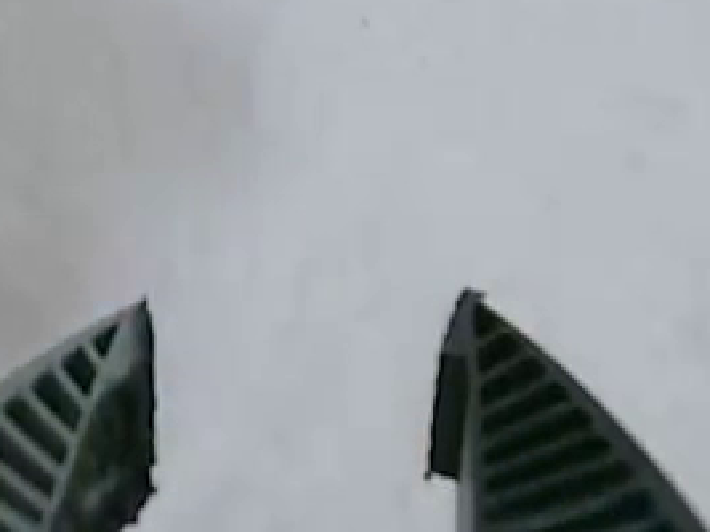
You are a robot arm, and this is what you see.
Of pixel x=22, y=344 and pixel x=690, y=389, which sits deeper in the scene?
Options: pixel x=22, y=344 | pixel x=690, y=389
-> pixel x=690, y=389
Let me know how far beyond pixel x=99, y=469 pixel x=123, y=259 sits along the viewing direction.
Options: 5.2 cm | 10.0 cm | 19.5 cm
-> 5.2 cm
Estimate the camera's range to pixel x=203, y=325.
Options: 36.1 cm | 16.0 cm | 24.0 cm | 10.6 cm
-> 16.0 cm
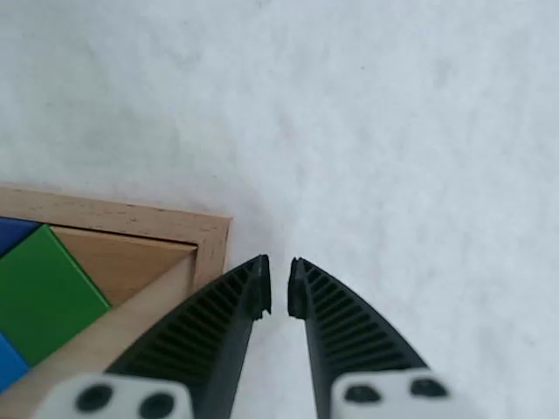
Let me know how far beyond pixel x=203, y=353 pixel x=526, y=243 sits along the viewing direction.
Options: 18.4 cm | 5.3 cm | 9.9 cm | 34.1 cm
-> 5.3 cm
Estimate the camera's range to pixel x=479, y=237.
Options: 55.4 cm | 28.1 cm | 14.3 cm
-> 14.3 cm
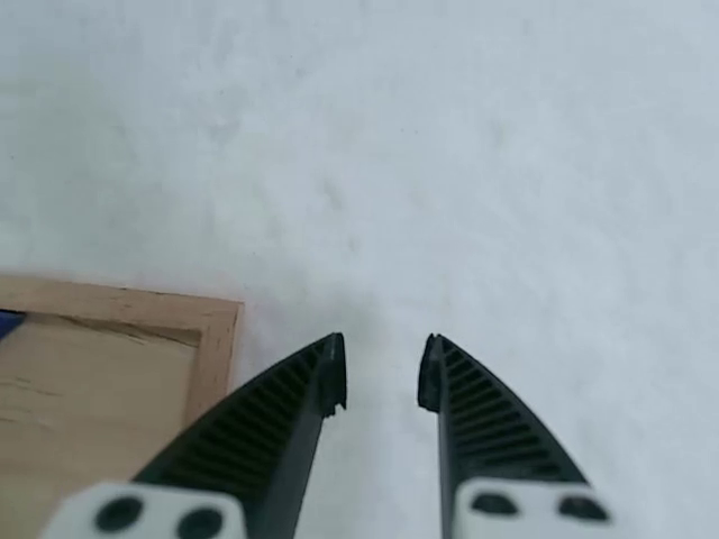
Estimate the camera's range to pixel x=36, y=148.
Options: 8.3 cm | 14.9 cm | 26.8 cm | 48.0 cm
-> 14.9 cm
